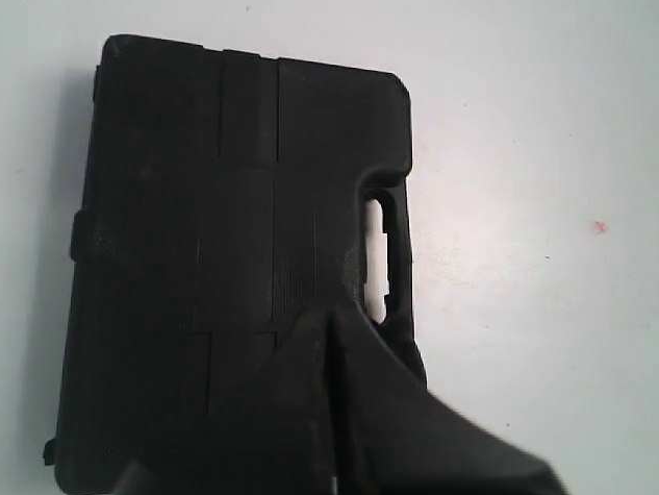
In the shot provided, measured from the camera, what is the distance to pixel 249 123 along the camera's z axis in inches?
12.91

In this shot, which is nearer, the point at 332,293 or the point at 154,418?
the point at 154,418

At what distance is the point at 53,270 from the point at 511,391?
347mm

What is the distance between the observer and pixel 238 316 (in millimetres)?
299

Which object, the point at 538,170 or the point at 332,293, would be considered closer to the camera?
the point at 332,293

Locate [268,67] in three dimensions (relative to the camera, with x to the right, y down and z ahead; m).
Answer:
(-0.041, -0.120, 0.338)

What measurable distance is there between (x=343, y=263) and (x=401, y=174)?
0.082 meters

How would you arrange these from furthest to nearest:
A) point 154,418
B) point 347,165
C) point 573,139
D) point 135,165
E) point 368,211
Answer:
point 573,139, point 368,211, point 347,165, point 135,165, point 154,418

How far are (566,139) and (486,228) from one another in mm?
133

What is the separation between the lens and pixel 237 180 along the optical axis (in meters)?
0.315

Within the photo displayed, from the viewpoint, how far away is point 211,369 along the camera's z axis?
288 millimetres

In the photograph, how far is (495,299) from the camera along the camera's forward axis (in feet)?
1.402

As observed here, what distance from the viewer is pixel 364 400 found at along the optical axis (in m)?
0.076

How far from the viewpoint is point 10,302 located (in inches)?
12.68

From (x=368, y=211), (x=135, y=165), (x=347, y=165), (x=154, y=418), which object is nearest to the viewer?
(x=154, y=418)

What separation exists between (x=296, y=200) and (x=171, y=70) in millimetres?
113

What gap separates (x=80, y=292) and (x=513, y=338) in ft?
1.063

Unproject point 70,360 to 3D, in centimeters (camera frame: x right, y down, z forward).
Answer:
(-13.5, 5.8, 27.2)

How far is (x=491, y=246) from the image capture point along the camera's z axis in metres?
0.437

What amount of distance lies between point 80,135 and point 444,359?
0.312 m

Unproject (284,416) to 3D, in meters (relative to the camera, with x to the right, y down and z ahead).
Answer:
(-0.006, 0.023, 0.071)

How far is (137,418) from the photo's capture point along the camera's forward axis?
272 mm

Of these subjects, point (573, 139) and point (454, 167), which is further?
point (573, 139)
